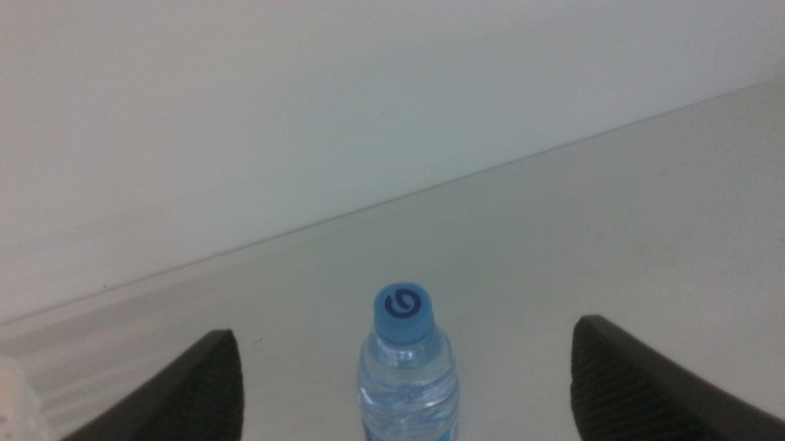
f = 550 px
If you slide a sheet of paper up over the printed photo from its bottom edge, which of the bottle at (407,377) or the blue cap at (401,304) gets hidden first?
the bottle

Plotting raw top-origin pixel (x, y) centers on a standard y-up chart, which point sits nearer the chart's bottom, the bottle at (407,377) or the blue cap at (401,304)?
the blue cap

